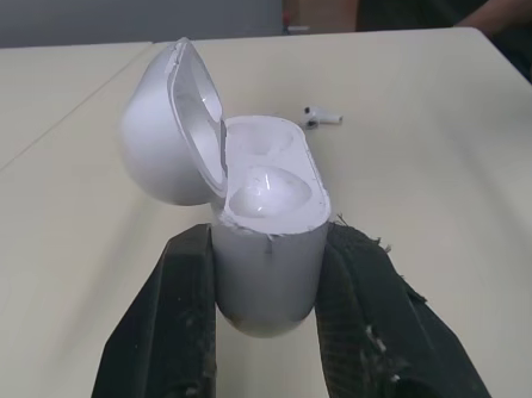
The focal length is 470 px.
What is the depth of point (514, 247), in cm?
21.5
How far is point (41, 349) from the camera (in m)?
0.190
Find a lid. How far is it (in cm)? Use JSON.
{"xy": [172, 124], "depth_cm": 7.7}
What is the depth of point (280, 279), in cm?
7.9
